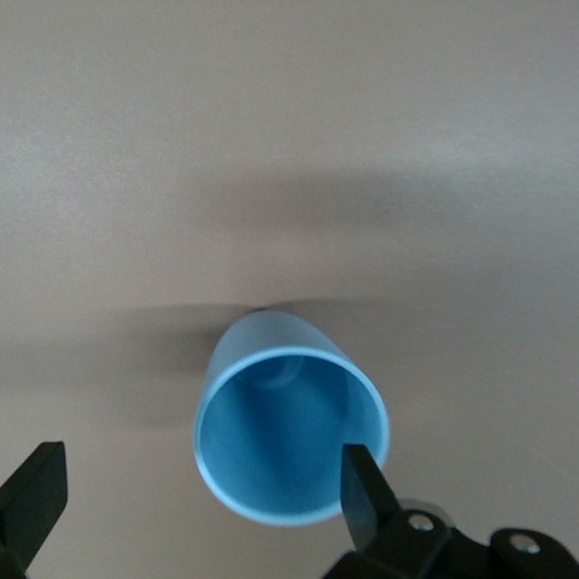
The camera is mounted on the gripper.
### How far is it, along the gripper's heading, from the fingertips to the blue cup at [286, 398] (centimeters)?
about 10.2 centimeters

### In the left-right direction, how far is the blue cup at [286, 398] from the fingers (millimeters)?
right by 41 millimeters

